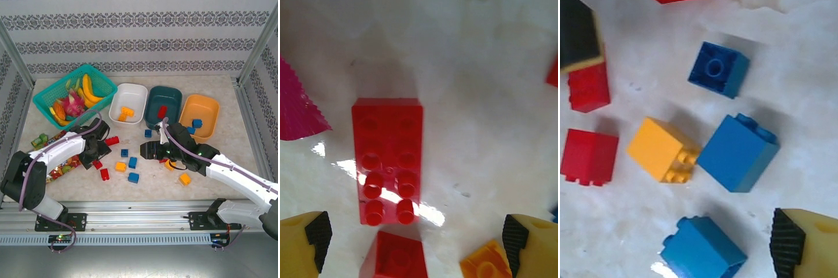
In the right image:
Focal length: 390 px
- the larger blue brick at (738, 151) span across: 4.0cm.
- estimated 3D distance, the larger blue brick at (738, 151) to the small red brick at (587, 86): 15.8cm.
